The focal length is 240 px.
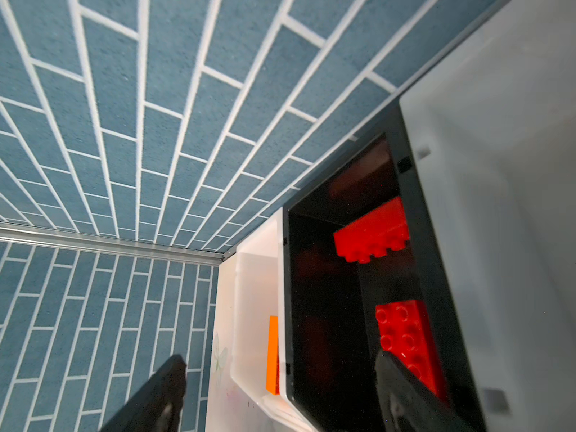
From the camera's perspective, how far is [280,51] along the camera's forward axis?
19.2 cm

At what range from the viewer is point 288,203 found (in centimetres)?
21.5

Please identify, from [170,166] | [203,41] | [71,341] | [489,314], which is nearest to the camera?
[489,314]

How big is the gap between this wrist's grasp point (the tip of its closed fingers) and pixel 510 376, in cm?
7.6

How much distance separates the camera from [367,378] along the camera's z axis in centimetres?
19.3

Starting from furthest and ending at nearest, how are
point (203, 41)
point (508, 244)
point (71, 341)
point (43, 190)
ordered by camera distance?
point (71, 341) → point (43, 190) → point (203, 41) → point (508, 244)

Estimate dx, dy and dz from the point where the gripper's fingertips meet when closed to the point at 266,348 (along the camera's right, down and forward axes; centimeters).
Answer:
(-2.1, 9.1, 18.4)

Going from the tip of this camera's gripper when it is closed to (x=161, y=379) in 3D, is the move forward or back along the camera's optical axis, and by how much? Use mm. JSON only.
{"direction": "back", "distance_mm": 19}

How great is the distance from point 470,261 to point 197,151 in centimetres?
28.5

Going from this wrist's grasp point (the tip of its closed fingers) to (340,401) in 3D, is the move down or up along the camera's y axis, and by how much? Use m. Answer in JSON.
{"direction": "down", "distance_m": 0.072}

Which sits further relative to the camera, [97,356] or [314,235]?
[97,356]

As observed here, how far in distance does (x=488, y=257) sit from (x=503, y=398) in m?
0.044

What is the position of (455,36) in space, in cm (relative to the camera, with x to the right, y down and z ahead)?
(12.2, -12.3, 19.0)

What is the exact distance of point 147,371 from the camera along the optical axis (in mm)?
547

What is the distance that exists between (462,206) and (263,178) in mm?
272

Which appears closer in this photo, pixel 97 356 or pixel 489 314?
pixel 489 314

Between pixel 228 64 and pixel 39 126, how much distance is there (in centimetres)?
23.2

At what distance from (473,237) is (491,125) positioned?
72 millimetres

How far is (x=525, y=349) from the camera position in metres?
0.087

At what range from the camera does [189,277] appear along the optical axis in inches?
26.18

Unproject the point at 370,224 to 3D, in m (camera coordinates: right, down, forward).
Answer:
(0.063, 0.007, 0.193)

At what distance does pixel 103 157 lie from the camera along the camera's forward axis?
0.300 meters

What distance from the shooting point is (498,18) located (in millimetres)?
100

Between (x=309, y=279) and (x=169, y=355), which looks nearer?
(x=309, y=279)

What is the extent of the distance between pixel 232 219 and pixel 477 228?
1.400 ft

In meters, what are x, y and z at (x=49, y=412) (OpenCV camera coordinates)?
(-0.478, 0.366, 0.445)

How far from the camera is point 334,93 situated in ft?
0.749
